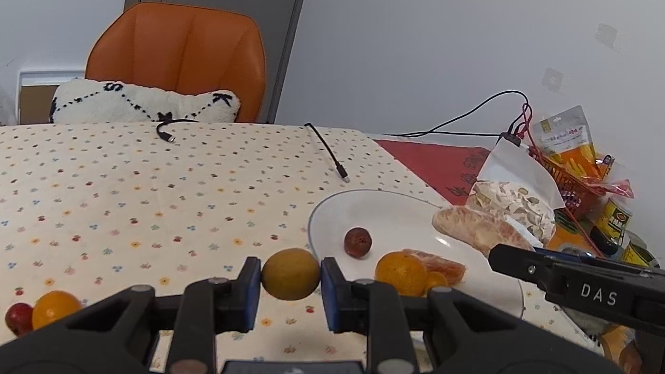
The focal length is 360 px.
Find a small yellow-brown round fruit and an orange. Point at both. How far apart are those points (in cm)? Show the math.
Small yellow-brown round fruit: at (292, 271), depth ≈ 14.7 cm
Orange: at (54, 305), depth ≈ 15.7 cm
Offset in the image plane ≈ 13.7 cm
Depth offset = 15.7 - 14.7 = 1.0 cm
Distance = √(offset in the image plane² + depth offset²) = √(13.7² + 1.0²) = 13.7 cm
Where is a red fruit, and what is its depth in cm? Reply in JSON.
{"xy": [17, 318], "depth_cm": 15.1}
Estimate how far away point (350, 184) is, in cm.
46.2
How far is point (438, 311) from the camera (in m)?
0.084
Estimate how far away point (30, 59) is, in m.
1.214
